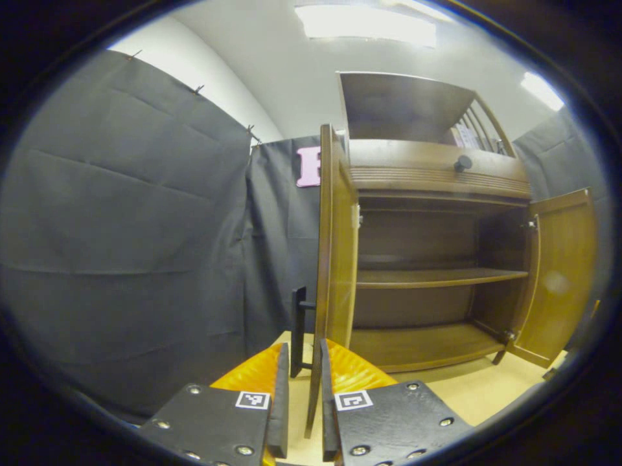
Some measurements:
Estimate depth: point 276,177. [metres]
1.706 m
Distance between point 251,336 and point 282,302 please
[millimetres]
403 mm
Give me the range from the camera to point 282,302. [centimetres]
143.3 cm
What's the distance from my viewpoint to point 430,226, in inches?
32.7 in
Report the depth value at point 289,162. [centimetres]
172.8 cm
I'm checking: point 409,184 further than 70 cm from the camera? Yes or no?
No
